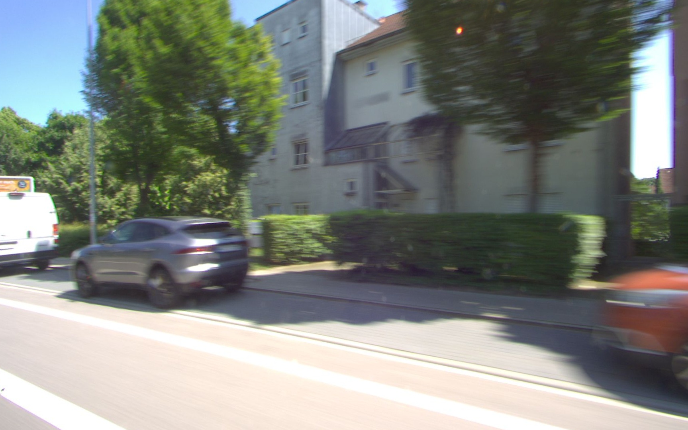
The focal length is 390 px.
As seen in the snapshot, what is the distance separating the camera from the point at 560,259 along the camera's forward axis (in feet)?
24.7

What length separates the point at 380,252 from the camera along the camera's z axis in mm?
8925

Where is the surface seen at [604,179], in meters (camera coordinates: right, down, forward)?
(7.87, -1.03, 11.67)

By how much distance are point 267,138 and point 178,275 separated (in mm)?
7976

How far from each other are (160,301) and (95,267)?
2161mm

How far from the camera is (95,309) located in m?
7.15

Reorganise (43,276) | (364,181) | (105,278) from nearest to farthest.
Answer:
(105,278) < (43,276) < (364,181)

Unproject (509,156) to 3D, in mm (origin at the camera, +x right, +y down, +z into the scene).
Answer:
(5801, -1963, 13615)

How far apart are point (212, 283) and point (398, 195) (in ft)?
34.9

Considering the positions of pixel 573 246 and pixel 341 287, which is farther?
pixel 341 287

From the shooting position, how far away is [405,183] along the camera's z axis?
15744 millimetres

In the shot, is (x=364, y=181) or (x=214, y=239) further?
(x=364, y=181)

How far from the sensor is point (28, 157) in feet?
118

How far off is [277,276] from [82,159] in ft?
76.0

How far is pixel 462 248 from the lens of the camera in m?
7.95

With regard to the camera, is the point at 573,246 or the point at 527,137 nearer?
the point at 573,246

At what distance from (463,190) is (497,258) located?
7359mm

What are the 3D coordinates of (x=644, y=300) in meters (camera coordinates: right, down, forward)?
(2.90, 0.79, 3.70)

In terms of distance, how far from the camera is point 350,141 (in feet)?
55.9

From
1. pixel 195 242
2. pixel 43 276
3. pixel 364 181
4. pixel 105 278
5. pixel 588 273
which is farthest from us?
pixel 364 181

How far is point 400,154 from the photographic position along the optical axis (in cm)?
1653

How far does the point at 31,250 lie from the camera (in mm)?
12584

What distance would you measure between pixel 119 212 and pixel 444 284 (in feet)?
85.1
